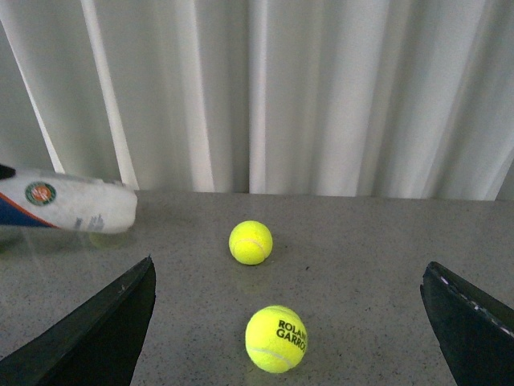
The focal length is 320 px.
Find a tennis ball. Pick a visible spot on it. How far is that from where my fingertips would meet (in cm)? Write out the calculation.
Where the fingertips would meet: at (282, 268), depth ≈ 10.0 cm
Tennis ball: at (275, 337), depth ≈ 32.6 cm
Forward = object depth − fingertip depth = 32.6 − 10.0 = 22.6 cm
Right of the fingertips ≈ 1.1 cm
Down from the fingertips ≈ 12.1 cm
Total distance = √(forward² + right² + down²) = √(22.6² + 1.1² + 12.1²) = 25.7 cm
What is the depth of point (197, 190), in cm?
71.5
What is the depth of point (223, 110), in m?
0.610
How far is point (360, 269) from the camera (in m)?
0.498
